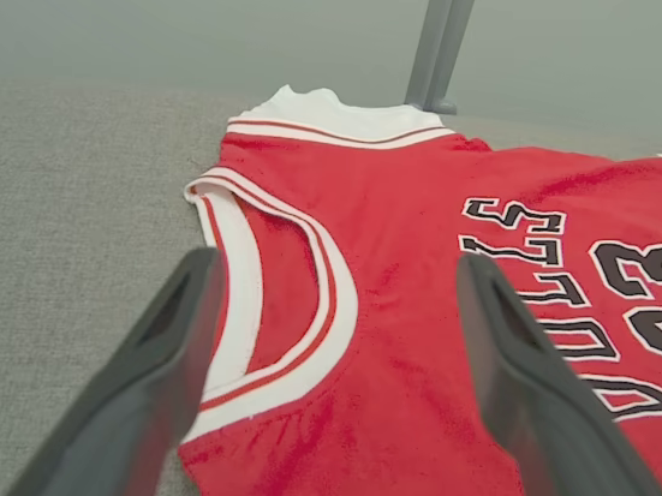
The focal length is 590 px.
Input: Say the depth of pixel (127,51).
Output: 69.0 cm
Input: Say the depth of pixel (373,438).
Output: 20.7 cm
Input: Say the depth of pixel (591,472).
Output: 6.5 cm
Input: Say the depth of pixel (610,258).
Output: 31.4 cm
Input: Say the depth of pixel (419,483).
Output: 19.6 cm
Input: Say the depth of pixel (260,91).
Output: 74.7 cm
